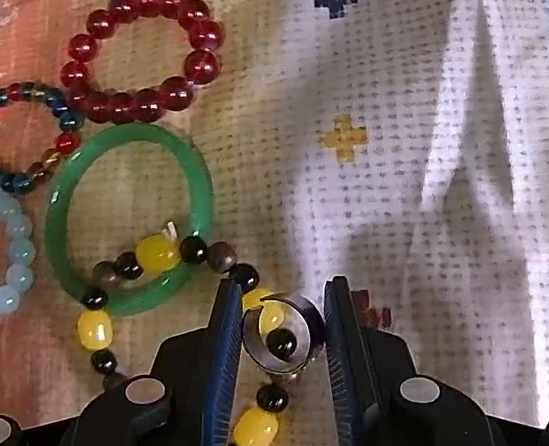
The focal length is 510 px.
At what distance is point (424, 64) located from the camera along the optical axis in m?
0.16

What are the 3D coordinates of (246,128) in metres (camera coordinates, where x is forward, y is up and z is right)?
(0.174, 0.033, -0.010)

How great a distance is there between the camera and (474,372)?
135 mm

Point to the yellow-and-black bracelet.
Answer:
(179, 297)

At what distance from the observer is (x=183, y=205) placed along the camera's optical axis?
179mm

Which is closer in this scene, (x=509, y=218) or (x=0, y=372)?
(x=509, y=218)

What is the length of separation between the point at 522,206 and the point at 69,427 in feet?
0.44

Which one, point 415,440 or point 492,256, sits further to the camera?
point 492,256

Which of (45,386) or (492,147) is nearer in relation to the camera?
(492,147)

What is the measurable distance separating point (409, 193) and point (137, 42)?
13.0 cm

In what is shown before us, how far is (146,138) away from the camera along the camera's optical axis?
187 millimetres

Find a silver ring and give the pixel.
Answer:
(285, 331)

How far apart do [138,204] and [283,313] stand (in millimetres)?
82

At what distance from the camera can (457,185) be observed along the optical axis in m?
0.15

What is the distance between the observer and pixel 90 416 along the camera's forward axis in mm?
73

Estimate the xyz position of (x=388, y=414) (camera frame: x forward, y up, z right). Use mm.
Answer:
(77, -32, 18)

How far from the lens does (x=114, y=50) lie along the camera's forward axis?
20.2 cm

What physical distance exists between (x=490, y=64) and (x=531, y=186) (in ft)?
0.14

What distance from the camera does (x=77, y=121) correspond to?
20.1 cm
